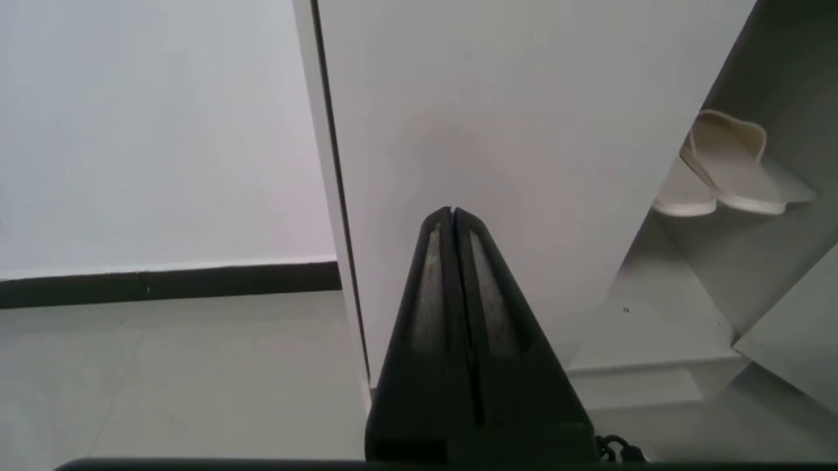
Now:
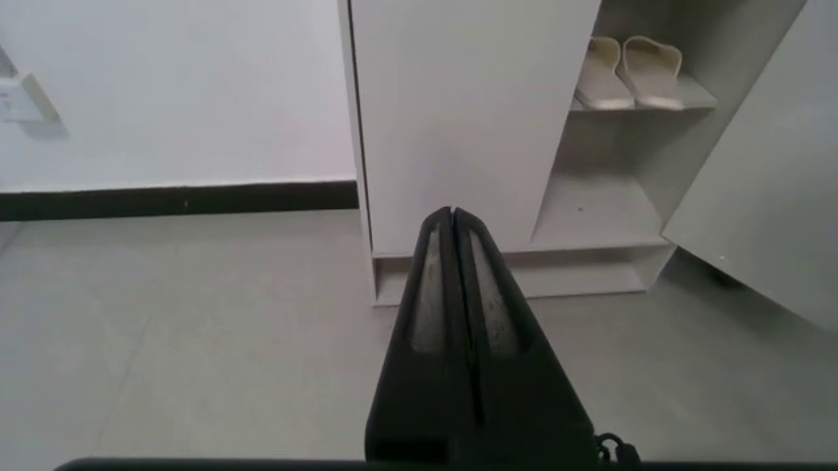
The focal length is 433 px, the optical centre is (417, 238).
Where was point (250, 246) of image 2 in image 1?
[222, 343]
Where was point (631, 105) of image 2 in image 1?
[713, 210]
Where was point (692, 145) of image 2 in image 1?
[776, 243]
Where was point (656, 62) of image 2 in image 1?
[728, 137]
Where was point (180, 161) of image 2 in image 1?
[136, 244]
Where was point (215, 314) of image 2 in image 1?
[173, 442]
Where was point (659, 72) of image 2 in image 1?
[735, 153]
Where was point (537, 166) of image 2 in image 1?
[584, 293]
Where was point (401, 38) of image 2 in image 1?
[397, 160]
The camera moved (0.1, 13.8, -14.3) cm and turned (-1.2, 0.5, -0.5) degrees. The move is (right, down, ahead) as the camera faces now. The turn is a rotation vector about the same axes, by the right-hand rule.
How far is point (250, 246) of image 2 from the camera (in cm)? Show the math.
In image 1: (222, 343)
Lens distortion: small
With the camera's turn undone = (222, 343) rotated by (1.2, -0.5, 0.5) degrees = (218, 332)
Shift in y = 332 - 246 = 86 px
Pixels from centre = 332 - 238 = 94 px
Depth = (focal length * move down - pixels from centre * move ahead) / shift = (433 * 13.8 - 94 * (-14.3)) / 86 = (5975.4 - (-1344.2)) / 86 = 7319.6 / 86 = 85.1 cm
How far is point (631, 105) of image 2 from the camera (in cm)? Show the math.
In image 1: (713, 210)
Lens distortion: small
With the camera's turn undone = (713, 210) rotated by (1.2, -0.5, 0.5) degrees = (708, 204)
Shift in y = 204 - 105 = 99 px
Pixels from centre = 204 - 238 = -34 px
Depth = (focal length * move down - pixels from centre * move ahead) / shift = (433 * 13.8 - (-34) * (-14.3)) / 99 = (5975.4 - 486.2) / 99 = 5489.2 / 99 = 55.4 cm
